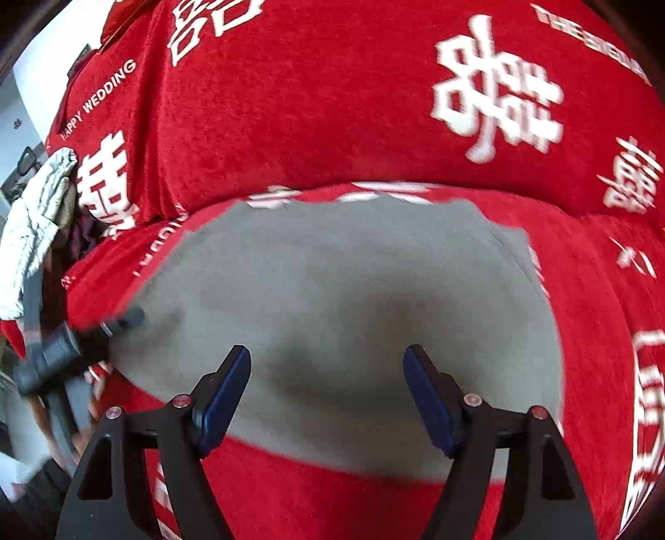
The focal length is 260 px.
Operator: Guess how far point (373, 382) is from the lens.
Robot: 16cm
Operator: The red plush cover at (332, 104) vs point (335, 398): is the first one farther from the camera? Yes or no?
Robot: yes
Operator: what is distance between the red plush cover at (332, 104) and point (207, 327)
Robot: 29cm
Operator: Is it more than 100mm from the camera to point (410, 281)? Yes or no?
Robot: yes
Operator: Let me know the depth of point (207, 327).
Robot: 22cm
